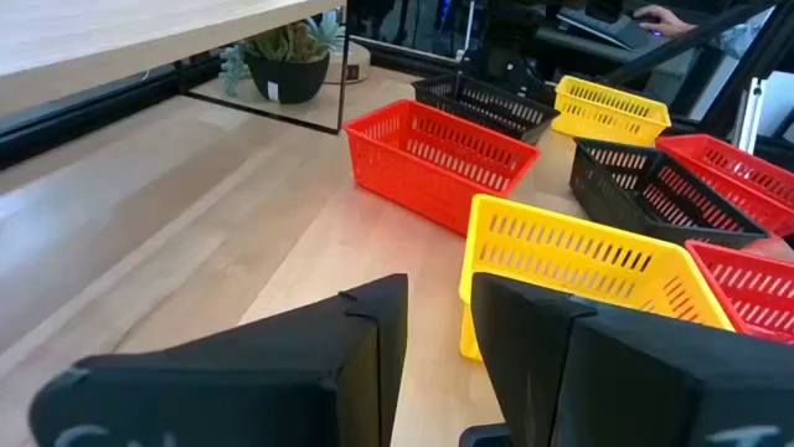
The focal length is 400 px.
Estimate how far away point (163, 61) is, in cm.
18.5
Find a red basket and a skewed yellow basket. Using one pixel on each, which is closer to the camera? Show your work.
Red basket: pixel (478, 162), depth ≈ 42.3 cm
Skewed yellow basket: pixel (604, 113), depth ≈ 58.9 cm
Compare the depths: 42.3 < 58.9
Closer to the camera: red basket
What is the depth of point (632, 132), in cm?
58.3
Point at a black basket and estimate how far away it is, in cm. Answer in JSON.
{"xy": [635, 169], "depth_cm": 46.2}
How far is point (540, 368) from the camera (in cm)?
7.0
